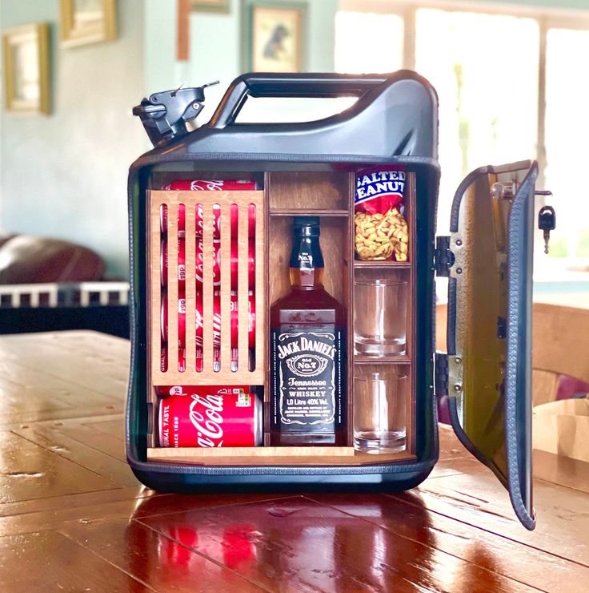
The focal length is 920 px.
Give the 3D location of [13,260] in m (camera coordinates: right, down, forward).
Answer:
(-1.37, -0.17, 4.50)

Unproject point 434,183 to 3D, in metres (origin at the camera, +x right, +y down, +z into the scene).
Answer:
(0.12, -0.10, 0.80)

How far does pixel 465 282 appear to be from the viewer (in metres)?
0.83

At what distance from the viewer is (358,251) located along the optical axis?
81cm

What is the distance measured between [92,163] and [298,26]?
1.29 m

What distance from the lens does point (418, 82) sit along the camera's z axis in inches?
30.7

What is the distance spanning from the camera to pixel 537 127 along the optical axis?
6008 millimetres

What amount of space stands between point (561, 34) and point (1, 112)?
144 inches

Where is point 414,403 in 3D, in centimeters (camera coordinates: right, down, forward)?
(11, 9, 81)

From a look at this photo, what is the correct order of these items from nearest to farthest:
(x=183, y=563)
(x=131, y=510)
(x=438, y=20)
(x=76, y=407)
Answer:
(x=183, y=563) → (x=131, y=510) → (x=76, y=407) → (x=438, y=20)

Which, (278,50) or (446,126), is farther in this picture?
(446,126)

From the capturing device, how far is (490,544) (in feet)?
2.15

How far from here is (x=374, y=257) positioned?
81 centimetres

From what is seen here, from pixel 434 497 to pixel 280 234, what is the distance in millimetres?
276

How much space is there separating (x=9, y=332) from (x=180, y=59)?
154 cm

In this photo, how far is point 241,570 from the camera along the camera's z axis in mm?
602

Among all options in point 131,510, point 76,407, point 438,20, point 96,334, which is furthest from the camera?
point 438,20

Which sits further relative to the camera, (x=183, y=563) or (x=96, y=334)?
(x=96, y=334)

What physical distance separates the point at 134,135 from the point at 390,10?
1.95m

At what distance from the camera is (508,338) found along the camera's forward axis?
68 cm

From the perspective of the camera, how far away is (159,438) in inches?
31.5

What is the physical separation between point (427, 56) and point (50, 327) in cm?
304

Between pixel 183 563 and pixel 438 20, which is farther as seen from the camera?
pixel 438 20
